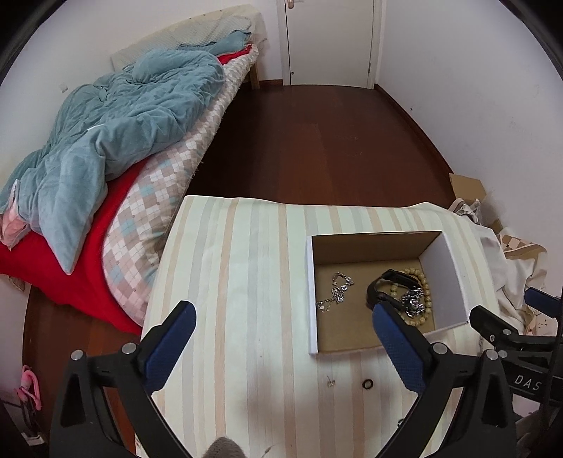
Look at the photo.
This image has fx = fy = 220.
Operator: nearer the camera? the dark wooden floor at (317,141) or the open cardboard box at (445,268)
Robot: open cardboard box
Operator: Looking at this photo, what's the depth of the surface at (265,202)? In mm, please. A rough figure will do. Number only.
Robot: 360
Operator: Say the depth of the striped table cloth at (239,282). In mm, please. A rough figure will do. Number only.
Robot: 281
